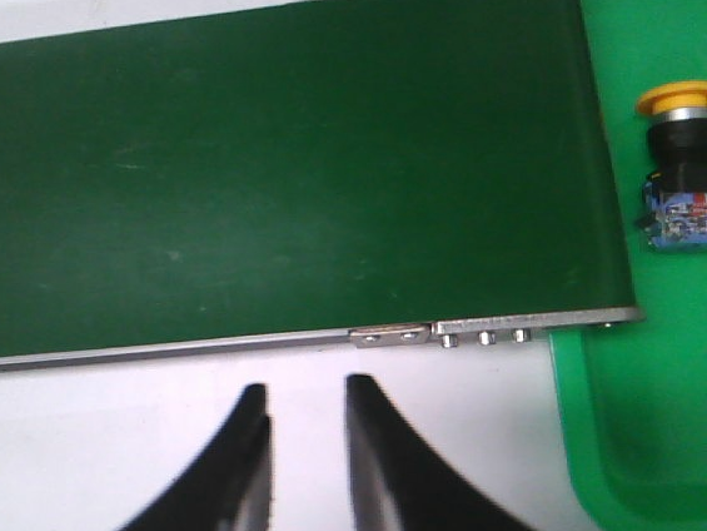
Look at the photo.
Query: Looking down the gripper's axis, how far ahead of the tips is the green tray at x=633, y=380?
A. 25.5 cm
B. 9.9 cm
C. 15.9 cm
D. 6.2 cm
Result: C
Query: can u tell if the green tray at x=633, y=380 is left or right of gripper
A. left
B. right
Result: B
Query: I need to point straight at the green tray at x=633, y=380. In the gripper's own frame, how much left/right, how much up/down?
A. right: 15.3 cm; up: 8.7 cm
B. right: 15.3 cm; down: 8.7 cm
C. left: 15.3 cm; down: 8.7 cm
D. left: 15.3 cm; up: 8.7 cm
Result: B
